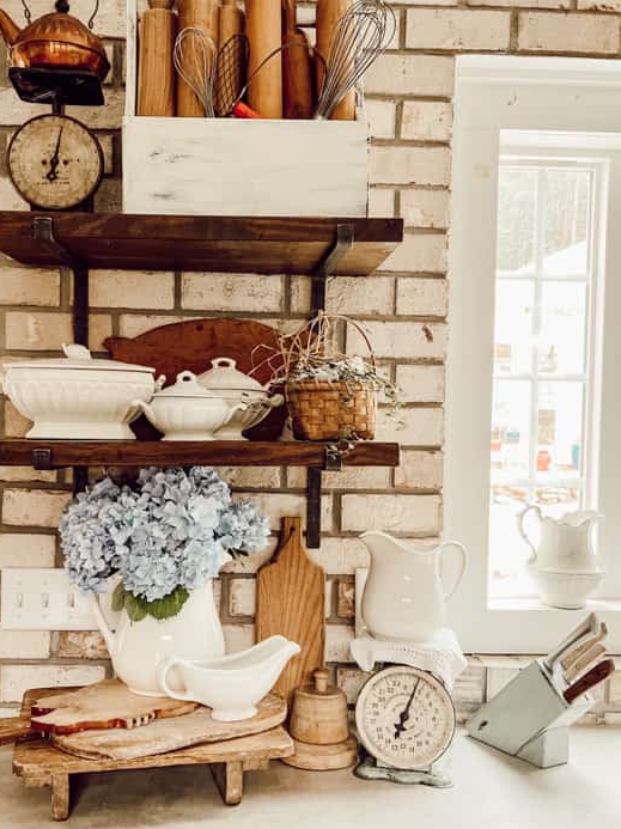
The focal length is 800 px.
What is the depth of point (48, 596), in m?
1.52
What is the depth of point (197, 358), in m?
1.53
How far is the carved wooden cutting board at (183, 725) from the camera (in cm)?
119.3
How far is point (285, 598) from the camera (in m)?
1.53
